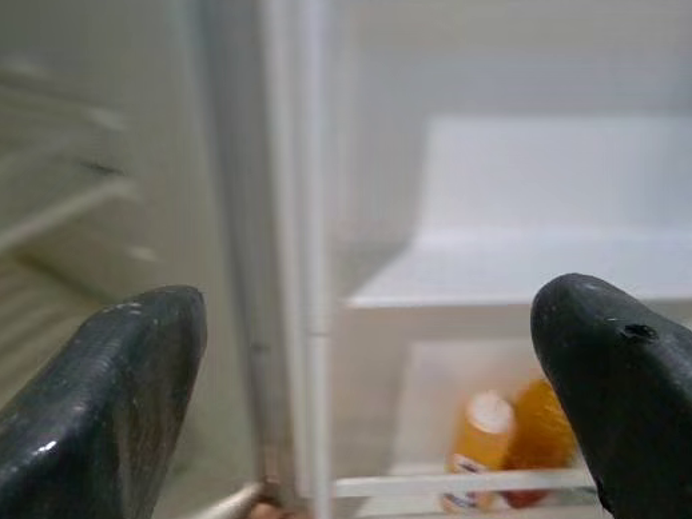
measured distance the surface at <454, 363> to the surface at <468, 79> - 263 millimetres
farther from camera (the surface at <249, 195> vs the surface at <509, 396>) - The surface at <509, 396>
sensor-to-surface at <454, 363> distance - 493 millimetres
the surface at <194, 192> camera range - 397 millimetres
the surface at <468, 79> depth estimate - 328 millimetres
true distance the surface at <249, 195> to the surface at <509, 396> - 316 millimetres
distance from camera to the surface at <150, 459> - 76 millimetres
